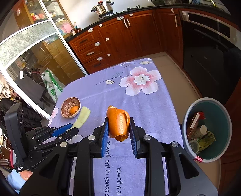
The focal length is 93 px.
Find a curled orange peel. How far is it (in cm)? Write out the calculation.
Pixel: (118, 123)
Endpoints: (108, 122), (129, 124)
Apparent size = √((129 − 108)² + (124 − 122)²) = 21 px
Actual size ≈ 2.4 cm
Distance = focal length × actual size ÷ apparent size = 93 × 2.4 ÷ 21 = 10.6 cm
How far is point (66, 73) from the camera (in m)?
1.003
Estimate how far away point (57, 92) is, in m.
0.971
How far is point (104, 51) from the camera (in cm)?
116.4
